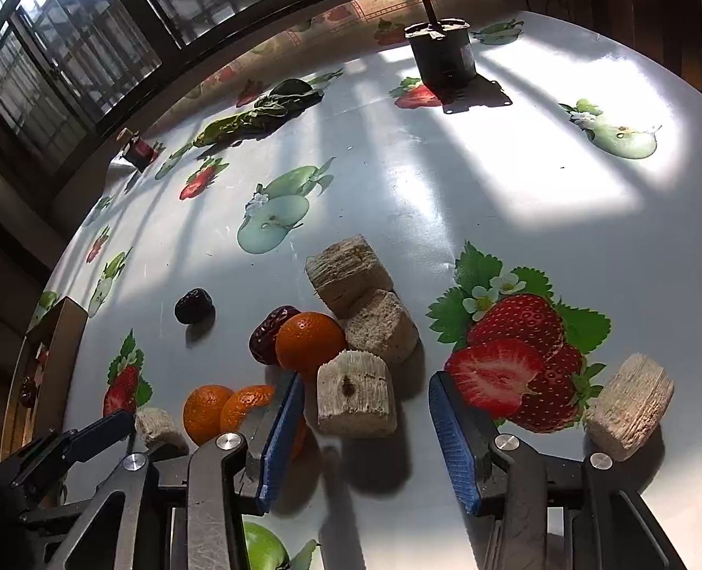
Along the viewing direction, how far away is pixel x=504, y=345?
A: 24 millimeters
B: 70 millimeters
C: 119 millimeters
D: 41 millimeters
C: 119 millimeters
Distance from camera: which is greater, pixel x=172, y=249 or the dark pot at x=442, y=53?
A: the dark pot at x=442, y=53
B: pixel x=172, y=249
B: pixel x=172, y=249
Quick one: how much further out is pixel x=532, y=152 than the red date at x=270, y=332?
A: 25 millimeters
B: 35 millimeters
A: 25 millimeters
Range to pixel x=354, y=159?
A: 397 millimeters
B: 235 millimeters
B: 235 millimeters
Distance between the dark pot at x=442, y=53 and the red date at x=270, y=332 please
A: 127 millimeters
B: 60 millimeters
C: 267 millimeters
C: 267 millimeters
